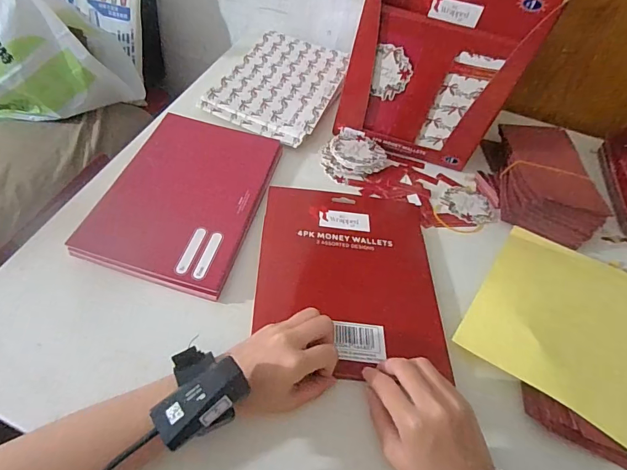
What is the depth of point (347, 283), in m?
0.452
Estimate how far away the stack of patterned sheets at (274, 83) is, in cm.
67.5
